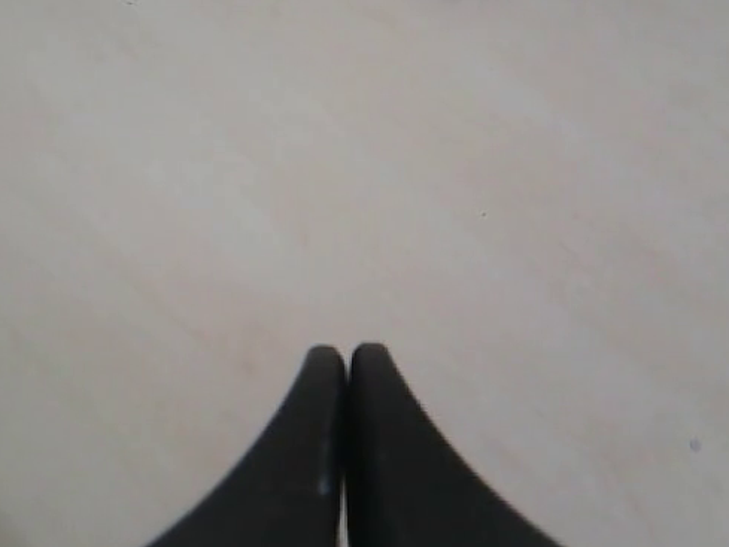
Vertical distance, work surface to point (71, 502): 0.0 cm
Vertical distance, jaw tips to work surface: 18.5 cm
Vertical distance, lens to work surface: 30.8 cm
